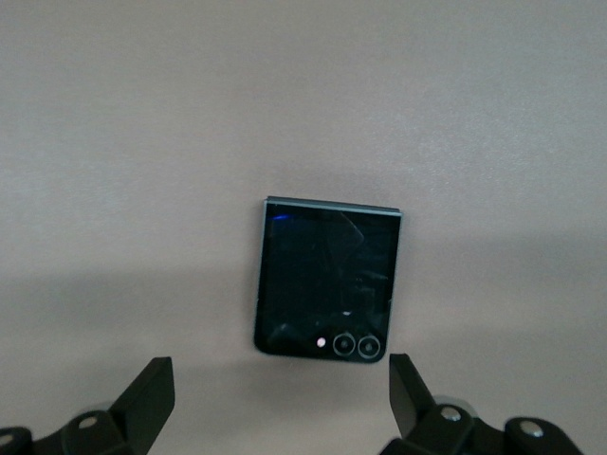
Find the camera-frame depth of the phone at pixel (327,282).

7.3 inches.

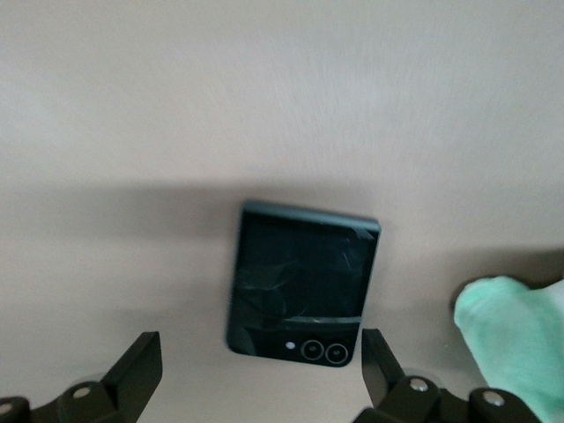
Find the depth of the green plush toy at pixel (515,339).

5.6 inches.

